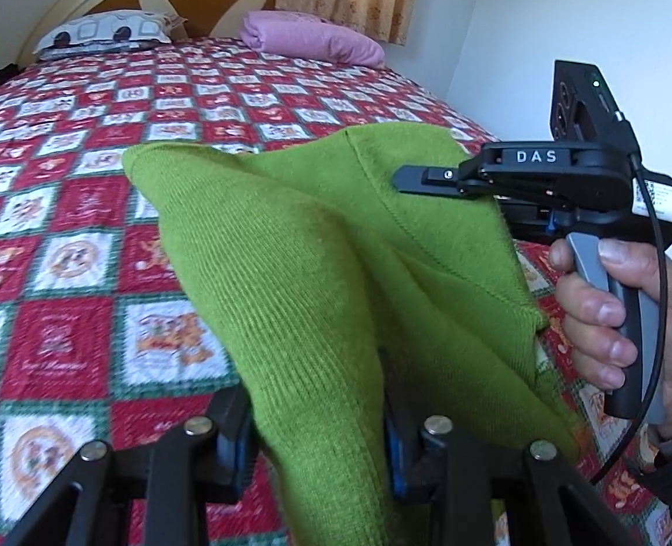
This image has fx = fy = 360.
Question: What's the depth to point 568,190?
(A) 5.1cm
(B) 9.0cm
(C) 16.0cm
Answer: C

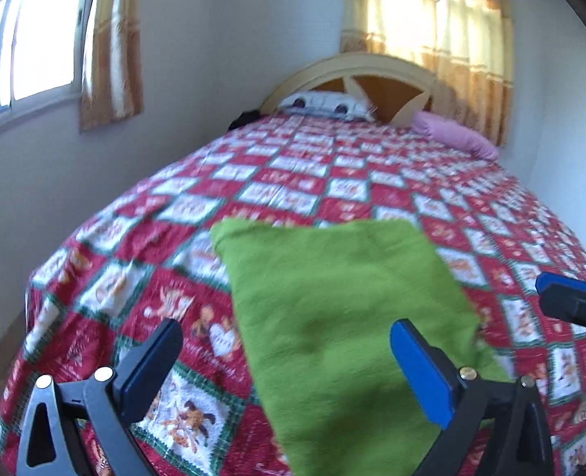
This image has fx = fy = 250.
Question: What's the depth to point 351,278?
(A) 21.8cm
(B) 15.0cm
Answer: A

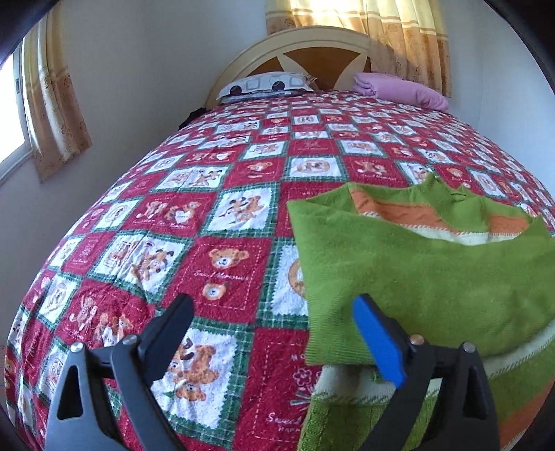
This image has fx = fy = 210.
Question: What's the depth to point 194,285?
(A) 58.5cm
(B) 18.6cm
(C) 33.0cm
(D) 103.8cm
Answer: B

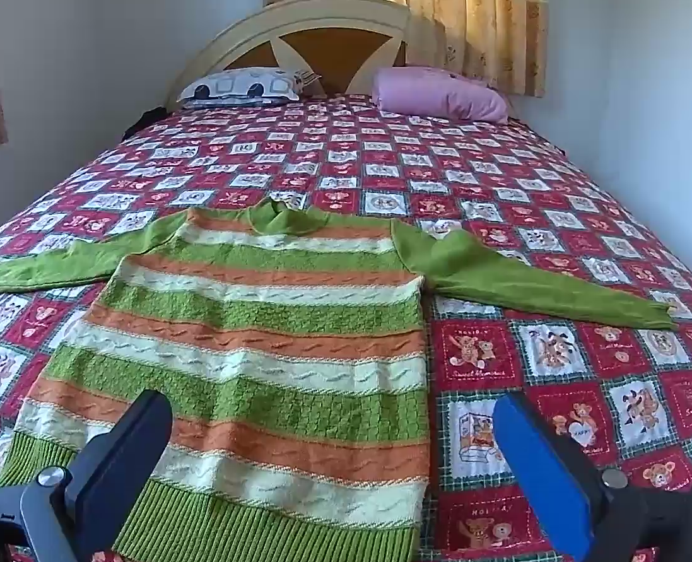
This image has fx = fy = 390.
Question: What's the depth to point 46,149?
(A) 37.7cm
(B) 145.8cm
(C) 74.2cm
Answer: B

